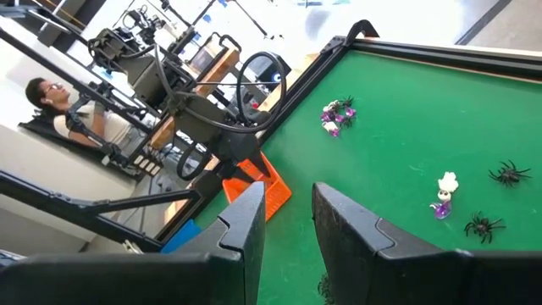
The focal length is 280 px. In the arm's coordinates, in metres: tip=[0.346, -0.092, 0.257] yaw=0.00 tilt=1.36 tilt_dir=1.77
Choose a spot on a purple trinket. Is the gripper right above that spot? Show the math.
Purple trinket: at (443, 207)
Spot straight below the gripper: below the image
Gap right in the image ~ 0.031 m
Gap up in the image ~ 0.136 m
Image right, in the arm's axes = (cos(yaw), sin(yaw)) = (cos(0.00), sin(0.00)) = (1.000, 0.000)
Image up, in the arm's axes = (-sin(yaw), cos(yaw)) = (0.000, 1.000)
Move = gap right * image right + gap up * image up = 0.031 * (1.000, 0.000) + 0.136 * (0.000, 1.000) = (0.031, 0.136) m
Target = tip + move = (0.346, -0.092) + (0.031, 0.136) = (0.377, 0.044) m
Distance to move = sqrt(0.031**2 + 0.136**2) = 0.139 m
Lined up (within 0.02 m)? 0.139 >= 0.02, so no
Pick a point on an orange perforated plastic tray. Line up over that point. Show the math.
Orange perforated plastic tray: at (277, 190)
Spot straight below the gripper: below the image
Gap right in the image ~ -0.180 m
Gap up in the image ~ 0.273 m
Image right, in the arm's axes = (cos(yaw), sin(yaw)) = (cos(0.00), sin(0.00)) = (1.000, 0.000)
Image up, in the arm's axes = (-sin(yaw), cos(yaw)) = (0.000, 1.000)
Move = gap right * image right + gap up * image up = -0.180 * (1.000, 0.000) + 0.273 * (0.000, 1.000) = (-0.180, 0.273) m
Target = tip + move = (0.346, -0.092) + (-0.180, 0.273) = (0.166, 0.181) m
Distance to move = sqrt((-0.180)**2 + 0.273**2) = 0.327 m
Already lined up (within 0.02 m)? 0.327 >= 0.02, so no
